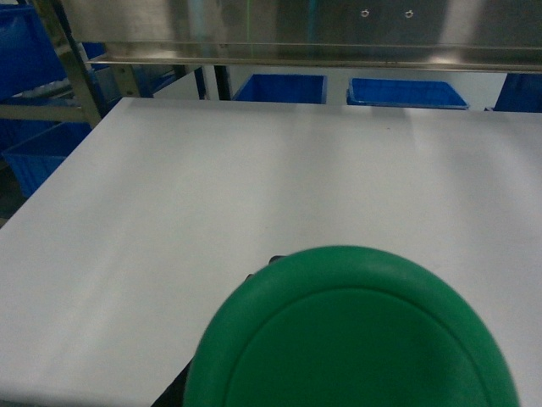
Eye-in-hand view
1. the depth at the surface at <69, 189>? Roughly is fine.
It's about 45 centimeters away.
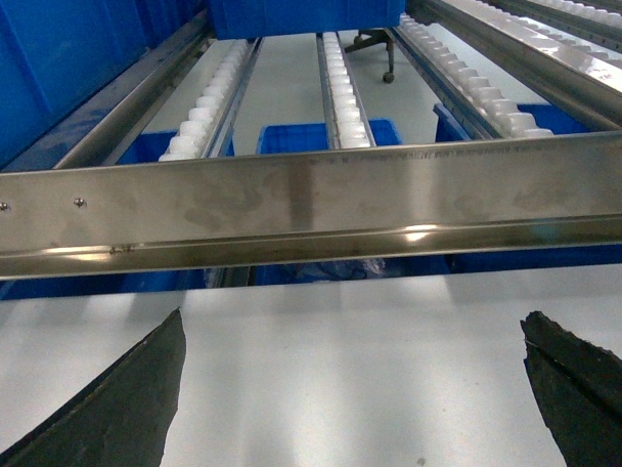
2. the depth at the surface at <4, 220>? Roughly is fine.
It's about 29 centimeters away.
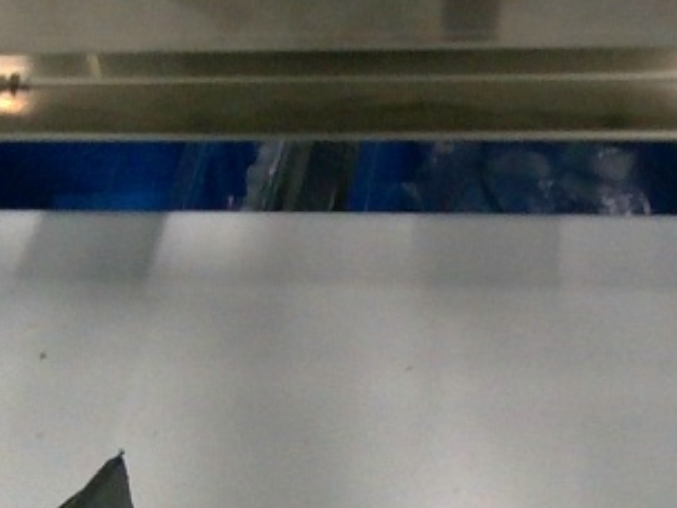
3. the depth at the surface at <595, 5>? Roughly is fine.
It's about 23 centimeters away.
